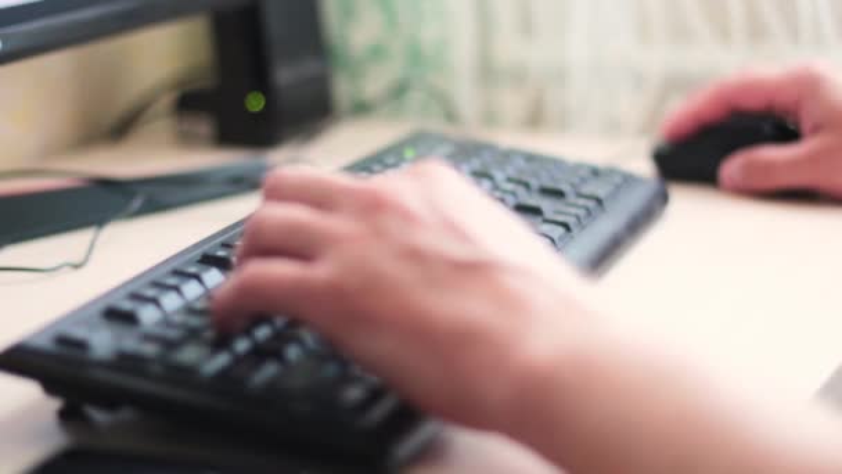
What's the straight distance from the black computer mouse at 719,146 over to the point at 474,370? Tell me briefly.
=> Approximately 0.440m.
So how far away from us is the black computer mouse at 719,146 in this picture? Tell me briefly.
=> 1.051m from the camera.
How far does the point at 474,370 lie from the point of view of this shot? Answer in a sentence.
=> The depth is 0.669m.
